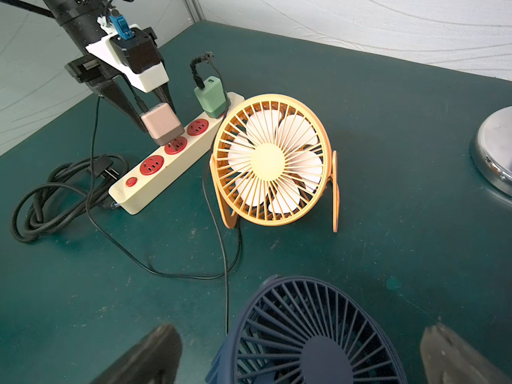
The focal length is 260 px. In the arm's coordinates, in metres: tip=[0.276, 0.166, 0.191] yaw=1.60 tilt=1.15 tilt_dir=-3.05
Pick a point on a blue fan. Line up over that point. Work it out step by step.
Blue fan: pixel (306, 367)
Where the gripper would land: (311, 372)
Error right in the picture ≈ -0.003 m
Error up in the picture ≈ 0.002 m
Picture right, in the arm's axes = (cos(yaw), sin(yaw)) = (cos(1.60), sin(1.60)) = (-0.029, 1.000)
Picture up, in the arm's axes = (-sin(yaw), cos(yaw)) = (-1.000, -0.029)
Move = error right × picture right + error up × picture up = -0.003 × (-0.029, 1.000) + 0.002 × (-1.000, -0.029) = (-0.002, -0.003) m
Target = tip + move = (0.276, 0.166) + (-0.002, -0.003) = (0.274, 0.163) m
Length of the move = √((-0.002)² + (-0.003)²) = 0.004 m
Already lined up (within 0.02 m)? 0.004 < 0.02, so yes
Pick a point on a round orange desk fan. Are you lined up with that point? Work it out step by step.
Round orange desk fan: pixel (273, 159)
Where the gripper would land: (311, 372)
Error right in the picture ≈ -0.037 m
Error up in the picture ≈ 0.189 m
Picture right, in the arm's axes = (cos(yaw), sin(yaw)) = (cos(1.60), sin(1.60)) = (-0.029, 1.000)
Picture up, in the arm's axes = (-sin(yaw), cos(yaw)) = (-1.000, -0.029)
Move = error right × picture right + error up × picture up = -0.037 × (-0.029, 1.000) + 0.189 × (-1.000, -0.029) = (-0.188, -0.042) m
Target = tip + move = (0.276, 0.166) + (-0.188, -0.042) = (0.088, 0.124) m
Length of the move = √((-0.188)² + (-0.042)²) = 0.193 m
Lined up (within 0.02 m)? 0.193 ≥ 0.02, so no
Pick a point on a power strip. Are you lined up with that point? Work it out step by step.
Power strip: pixel (151, 176)
Where the gripper would land: (311, 372)
Error right in the picture ≈ -0.237 m
Error up in the picture ≈ 0.237 m
Picture right, in the arm's axes = (cos(yaw), sin(yaw)) = (cos(1.60), sin(1.60)) = (-0.029, 1.000)
Picture up, in the arm's axes = (-sin(yaw), cos(yaw)) = (-1.000, -0.029)
Move = error right × picture right + error up × picture up = -0.237 × (-0.029, 1.000) + 0.237 × (-1.000, -0.029) = (-0.230, -0.244) m
Target = tip + move = (0.276, 0.166) + (-0.230, -0.244) = (0.046, -0.078) m
Length of the move = √((-0.230)² + (-0.244)²) = 0.335 m
Lined up (within 0.02 m)? 0.335 ≥ 0.02, so no
